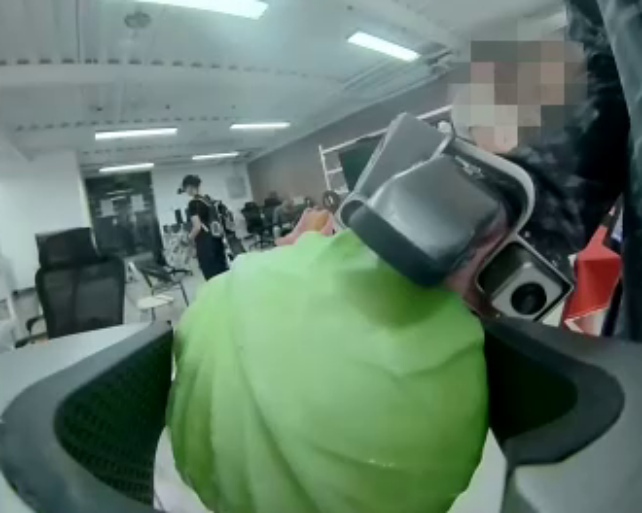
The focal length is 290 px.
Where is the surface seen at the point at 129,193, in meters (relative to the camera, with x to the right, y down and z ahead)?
(-3.392, -0.949, 4.564)

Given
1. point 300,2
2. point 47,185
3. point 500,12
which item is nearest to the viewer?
point 300,2

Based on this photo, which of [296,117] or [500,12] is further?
[296,117]

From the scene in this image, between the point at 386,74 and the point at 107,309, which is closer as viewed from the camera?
the point at 107,309

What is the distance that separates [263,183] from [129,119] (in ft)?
8.790

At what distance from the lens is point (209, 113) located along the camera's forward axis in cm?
433.6

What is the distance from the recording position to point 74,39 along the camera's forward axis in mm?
1638

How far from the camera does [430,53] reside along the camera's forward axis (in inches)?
125.33

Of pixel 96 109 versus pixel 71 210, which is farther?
pixel 71 210

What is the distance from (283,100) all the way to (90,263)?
163.12 inches

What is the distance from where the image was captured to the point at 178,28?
6.389ft

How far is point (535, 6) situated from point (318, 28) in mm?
2906

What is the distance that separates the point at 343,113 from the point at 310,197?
1.611m

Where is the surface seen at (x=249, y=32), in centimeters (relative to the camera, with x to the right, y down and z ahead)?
(-72.9, -219.0, 228.7)

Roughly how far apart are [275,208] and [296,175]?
74.2 cm

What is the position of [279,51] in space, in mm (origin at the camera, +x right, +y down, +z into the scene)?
(-502, -2362, 2826)

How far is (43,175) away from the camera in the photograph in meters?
3.784

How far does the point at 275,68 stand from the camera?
3.306 meters

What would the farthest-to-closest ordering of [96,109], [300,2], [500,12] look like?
[96,109]
[500,12]
[300,2]

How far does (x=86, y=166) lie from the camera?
13.695 feet

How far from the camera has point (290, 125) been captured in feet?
16.083

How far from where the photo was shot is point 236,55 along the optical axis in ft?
8.912

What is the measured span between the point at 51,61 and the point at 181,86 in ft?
5.385
